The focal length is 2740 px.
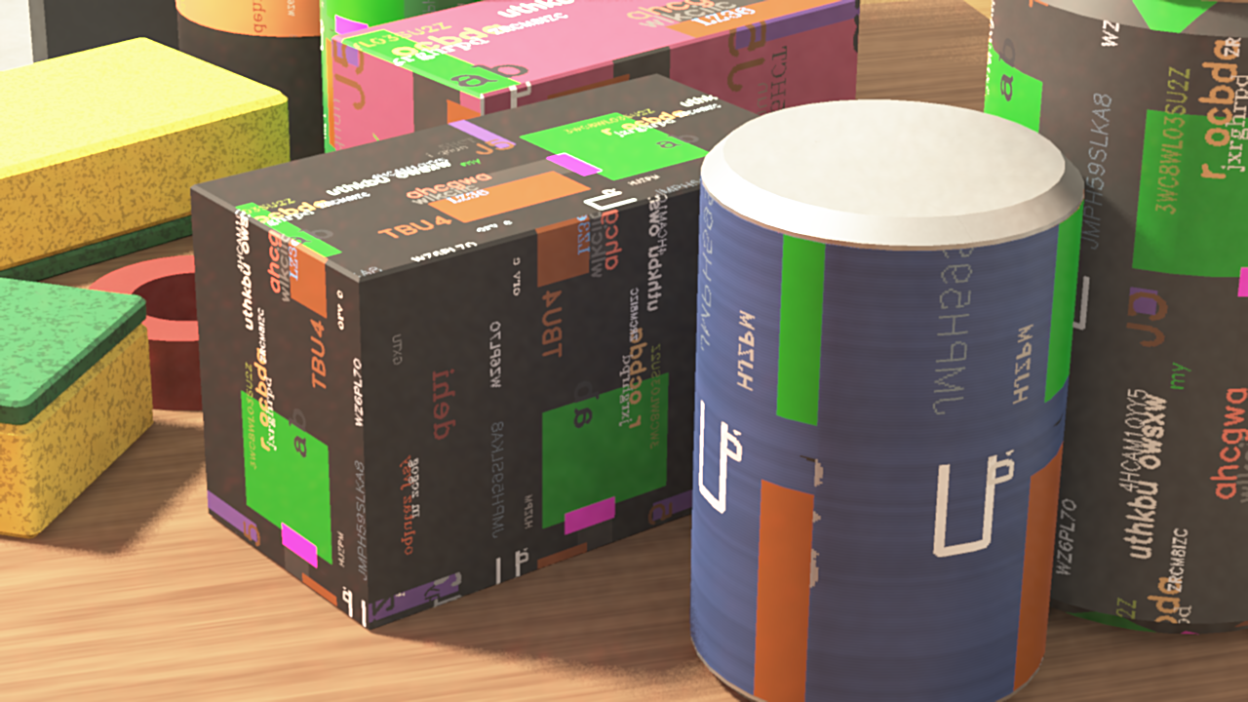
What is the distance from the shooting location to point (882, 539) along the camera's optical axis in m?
0.522

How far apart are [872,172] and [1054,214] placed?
3.6 centimetres

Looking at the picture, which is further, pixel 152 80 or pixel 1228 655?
pixel 152 80

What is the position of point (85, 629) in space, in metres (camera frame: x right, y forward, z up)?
(-0.114, 0.579, -0.059)

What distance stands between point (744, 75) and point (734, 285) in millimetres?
213

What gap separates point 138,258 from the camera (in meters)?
0.767

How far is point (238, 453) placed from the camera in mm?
606

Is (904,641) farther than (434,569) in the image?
No

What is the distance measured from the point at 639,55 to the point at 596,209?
12.2 centimetres

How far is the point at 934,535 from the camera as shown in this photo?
0.523 m

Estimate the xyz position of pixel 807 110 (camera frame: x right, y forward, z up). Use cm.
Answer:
(3.7, 55.3, 4.9)

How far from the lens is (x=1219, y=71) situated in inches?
20.68

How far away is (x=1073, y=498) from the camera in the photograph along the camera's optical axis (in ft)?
1.875

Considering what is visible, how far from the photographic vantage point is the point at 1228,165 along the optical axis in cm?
53.3

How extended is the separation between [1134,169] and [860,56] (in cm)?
41.0

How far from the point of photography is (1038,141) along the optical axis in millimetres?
538

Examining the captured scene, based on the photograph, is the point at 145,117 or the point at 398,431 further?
the point at 145,117
